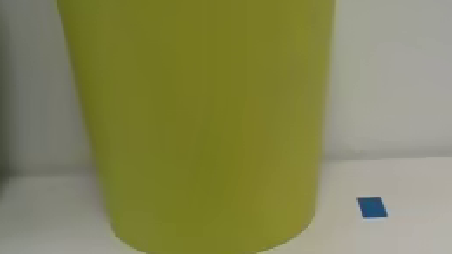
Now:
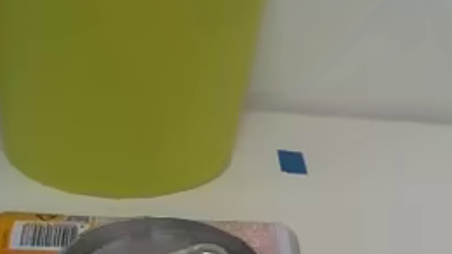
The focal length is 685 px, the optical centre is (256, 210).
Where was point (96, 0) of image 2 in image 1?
[181, 89]
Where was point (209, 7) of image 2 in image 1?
[280, 81]
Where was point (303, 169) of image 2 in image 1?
[383, 213]
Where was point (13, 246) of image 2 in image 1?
out of view
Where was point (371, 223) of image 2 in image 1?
out of view
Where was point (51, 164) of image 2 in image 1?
[154, 235]
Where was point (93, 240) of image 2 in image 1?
out of view
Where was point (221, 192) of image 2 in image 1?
[309, 244]
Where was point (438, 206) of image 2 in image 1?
out of view
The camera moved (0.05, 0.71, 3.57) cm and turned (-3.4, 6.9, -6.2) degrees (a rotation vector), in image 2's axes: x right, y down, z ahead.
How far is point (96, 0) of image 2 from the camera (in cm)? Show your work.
Same point in image 1: (181, 89)
Lens distortion: small
With the camera's turn undone = (181, 89) rotated by (3.4, -6.9, 6.2) degrees = (111, 32)
Parallax in y = 32 - 0 = 32 px
Pixels from centre = 32 - 210 = -178 px
Depth = (focal length · move down - pixels from centre · move ahead) / parallax = (685 · 0.71 - (-178) · 3.57) / 32 = (486.35 - (-635.46)) / 32 = 1121.81 / 32 = 35.1 cm
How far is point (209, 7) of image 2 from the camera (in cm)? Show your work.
Same point in image 1: (280, 81)
Lens distortion: small
With the camera's turn undone = (280, 81) rotated by (3.4, -6.9, 6.2) degrees = (214, 37)
Parallax in y = 37 - 7 = 30 px
Pixels from centre = 37 - 210 = -173 px
Depth = (focal length · move down - pixels from centre · move ahead) / parallax = (685 · 0.71 - (-173) · 3.57) / 30 = (486.35 - (-617.61)) / 30 = 1103.96 / 30 = 36.8 cm
